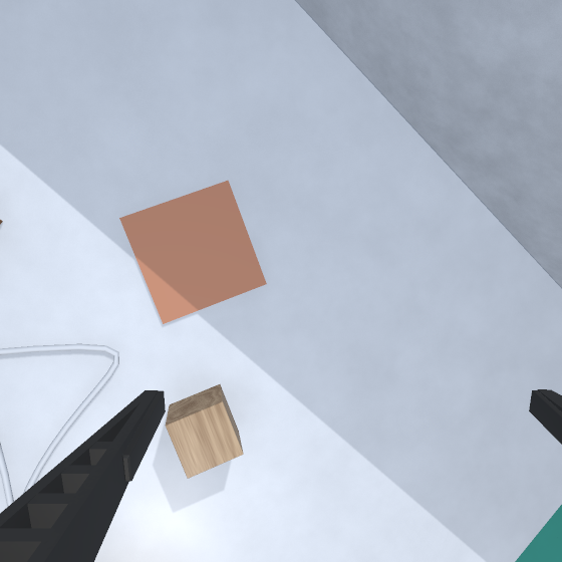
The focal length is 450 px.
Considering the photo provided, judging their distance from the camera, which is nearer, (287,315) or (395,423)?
(287,315)

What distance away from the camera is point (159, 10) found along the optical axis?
1.173 ft

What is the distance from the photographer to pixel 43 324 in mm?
360

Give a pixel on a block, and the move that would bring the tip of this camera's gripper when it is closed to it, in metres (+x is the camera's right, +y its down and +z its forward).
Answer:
[203, 431], offset (-0.078, 0.080, 0.214)

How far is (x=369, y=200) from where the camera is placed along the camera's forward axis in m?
0.400

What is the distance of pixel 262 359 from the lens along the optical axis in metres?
0.394

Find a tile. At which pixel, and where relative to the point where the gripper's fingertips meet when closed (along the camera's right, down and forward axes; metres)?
[194, 251], offset (-0.090, -0.059, 0.245)

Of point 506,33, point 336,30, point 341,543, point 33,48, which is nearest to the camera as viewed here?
point 33,48

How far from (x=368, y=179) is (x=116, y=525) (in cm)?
36.7

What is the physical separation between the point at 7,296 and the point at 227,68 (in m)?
0.252

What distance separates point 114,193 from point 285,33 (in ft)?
0.633

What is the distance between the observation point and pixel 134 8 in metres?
0.354

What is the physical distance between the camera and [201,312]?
1.252 feet

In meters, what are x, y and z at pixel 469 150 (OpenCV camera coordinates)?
(0.231, -0.161, 0.554)

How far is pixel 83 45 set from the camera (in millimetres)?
350

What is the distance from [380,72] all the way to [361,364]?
14.45 inches

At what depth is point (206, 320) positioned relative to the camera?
383 mm

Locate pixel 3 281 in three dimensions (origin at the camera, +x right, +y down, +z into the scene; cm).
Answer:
(-21.6, 0.0, 35.3)

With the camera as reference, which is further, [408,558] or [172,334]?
[408,558]
